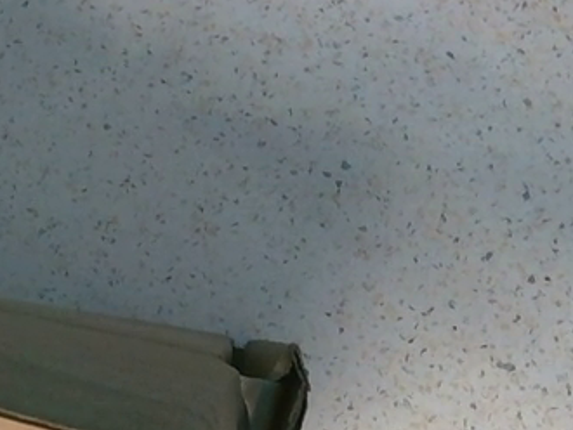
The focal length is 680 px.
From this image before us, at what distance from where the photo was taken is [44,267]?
0.295m

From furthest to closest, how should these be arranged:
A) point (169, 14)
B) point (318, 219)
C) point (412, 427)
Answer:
point (169, 14) > point (318, 219) > point (412, 427)

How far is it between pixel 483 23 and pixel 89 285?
213 millimetres

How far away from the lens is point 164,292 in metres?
0.293

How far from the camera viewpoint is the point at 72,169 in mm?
306

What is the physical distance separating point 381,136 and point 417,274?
0.064 m

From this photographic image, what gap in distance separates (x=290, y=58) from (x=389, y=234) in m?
0.093

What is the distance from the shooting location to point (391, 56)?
32.1 cm

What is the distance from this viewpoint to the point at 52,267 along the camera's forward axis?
29.5 cm

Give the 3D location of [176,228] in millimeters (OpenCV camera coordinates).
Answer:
(-49, 6, 300)

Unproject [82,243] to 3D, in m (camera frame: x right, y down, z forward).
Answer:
(-0.092, 0.013, 0.298)

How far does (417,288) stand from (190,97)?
133mm

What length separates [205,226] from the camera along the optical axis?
30.1 centimetres

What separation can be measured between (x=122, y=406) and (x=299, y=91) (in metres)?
0.247

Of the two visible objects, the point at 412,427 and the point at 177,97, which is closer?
the point at 412,427

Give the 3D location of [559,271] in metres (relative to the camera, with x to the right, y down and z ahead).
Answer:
(0.114, 0.024, 0.299)

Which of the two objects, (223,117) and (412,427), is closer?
(412,427)

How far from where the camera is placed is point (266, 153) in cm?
30.9

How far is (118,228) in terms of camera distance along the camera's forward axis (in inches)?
11.81

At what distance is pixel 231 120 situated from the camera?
313 millimetres

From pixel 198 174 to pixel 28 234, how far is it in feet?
0.269

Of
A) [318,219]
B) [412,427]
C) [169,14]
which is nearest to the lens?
[412,427]
